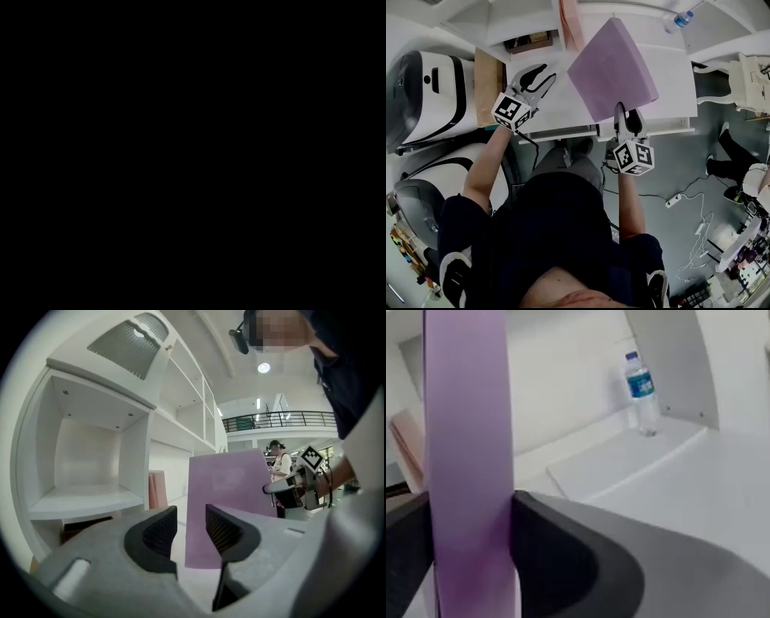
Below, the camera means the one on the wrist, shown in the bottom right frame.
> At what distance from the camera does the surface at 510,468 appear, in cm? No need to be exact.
10
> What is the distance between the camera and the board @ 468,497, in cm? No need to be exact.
9
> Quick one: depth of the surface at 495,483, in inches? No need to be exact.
4
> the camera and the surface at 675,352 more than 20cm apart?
yes
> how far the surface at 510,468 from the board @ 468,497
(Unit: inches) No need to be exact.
1
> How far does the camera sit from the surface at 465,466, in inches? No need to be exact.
3
